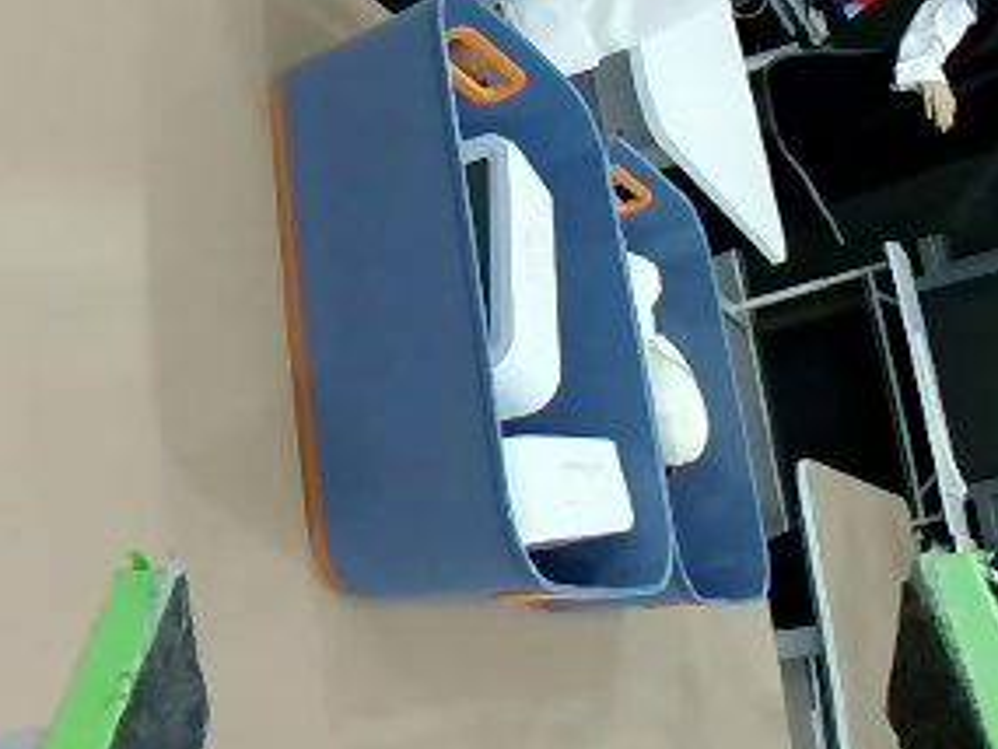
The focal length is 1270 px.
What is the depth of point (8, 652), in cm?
35.0
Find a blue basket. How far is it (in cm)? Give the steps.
Position in the image: (376, 117)
Edge pixels: (426, 4), (500, 598)
Span in pixels = √((500 - 426)² + (598 - 4)²) = 599 px
True span ≈ 25.4 cm
Distance = focal length · true span / span in pixels = 1270 · 25.4 / 599 = 53.9 cm
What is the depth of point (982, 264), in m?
4.894
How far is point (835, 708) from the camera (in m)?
1.919
